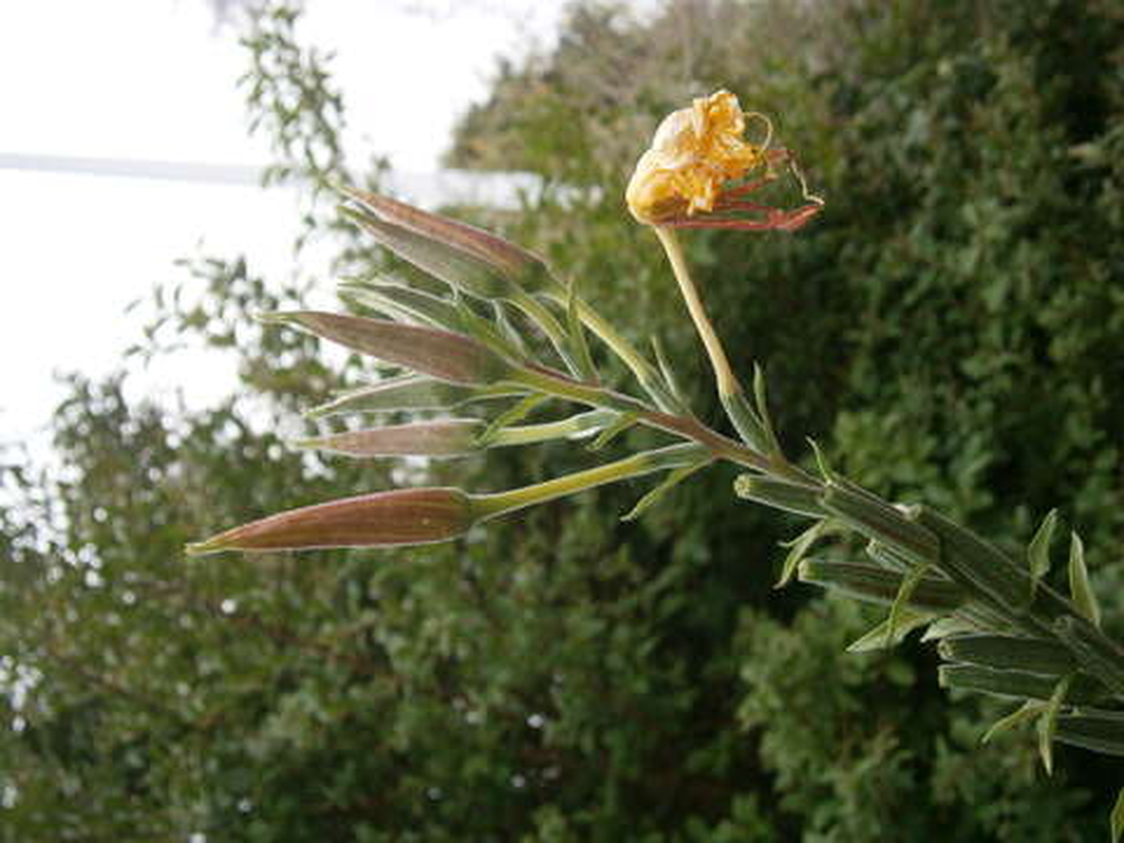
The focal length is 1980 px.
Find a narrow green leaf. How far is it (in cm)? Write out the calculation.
Position in the image: (1050, 724)
Endpoints: (1047, 773), (1061, 680)
Size in the image = √((1061 - 1047)² + (773 - 680)²) = 94 px
Physical size ≈ 1.3 cm
Distance from the camera = focal length × physical size / size in the image = 1980 × 1.3 / 94 = 27.4 cm
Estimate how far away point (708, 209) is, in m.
0.279
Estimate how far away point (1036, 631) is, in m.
0.272
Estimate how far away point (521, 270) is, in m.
0.291
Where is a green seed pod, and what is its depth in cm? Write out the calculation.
Position in the image: (1010, 654)
Endpoints: (937, 645), (1075, 661)
Size in the image = √((1075 - 937)² + (661 - 645)²) = 139 px
Physical size ≈ 1.9 cm
Distance from the camera = focal length × physical size / size in the image = 1980 × 1.9 / 139 = 27.1 cm
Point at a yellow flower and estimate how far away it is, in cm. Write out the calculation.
Position in the image: (708, 172)
Endpoints: (638, 162), (820, 202)
Size in the image = √((820 - 638)² + (202 - 162)²) = 186 px
Physical size ≈ 2.7 cm
Distance from the camera = focal length × physical size / size in the image = 1980 × 2.7 / 186 = 28.7 cm
